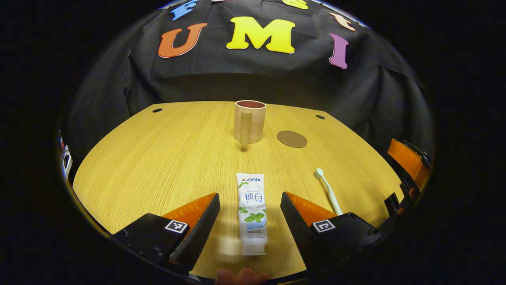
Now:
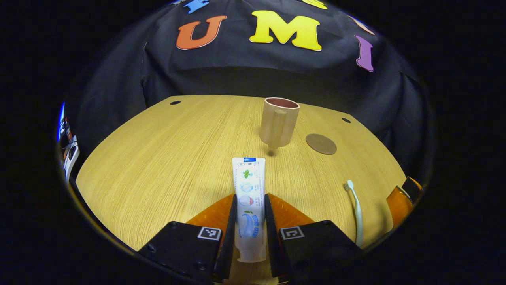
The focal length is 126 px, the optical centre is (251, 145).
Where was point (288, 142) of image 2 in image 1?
[259, 139]
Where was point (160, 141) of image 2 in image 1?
[146, 145]
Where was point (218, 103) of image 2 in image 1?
[197, 109]
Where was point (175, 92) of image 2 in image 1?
[157, 100]
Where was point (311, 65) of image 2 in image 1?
[283, 68]
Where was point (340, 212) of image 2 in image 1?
[312, 197]
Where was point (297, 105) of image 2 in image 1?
[264, 105]
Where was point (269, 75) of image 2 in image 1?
[244, 80]
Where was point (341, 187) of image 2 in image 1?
[311, 175]
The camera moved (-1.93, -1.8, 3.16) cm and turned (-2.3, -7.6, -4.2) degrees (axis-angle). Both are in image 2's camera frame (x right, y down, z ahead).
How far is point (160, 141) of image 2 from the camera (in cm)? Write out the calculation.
In image 1: (146, 145)
Lens distortion: too large to triangulate
Depth ≈ 23.8 cm
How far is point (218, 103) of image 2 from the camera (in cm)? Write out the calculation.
In image 1: (197, 109)
Lens distortion: too large to triangulate
Depth ≈ 44.4 cm
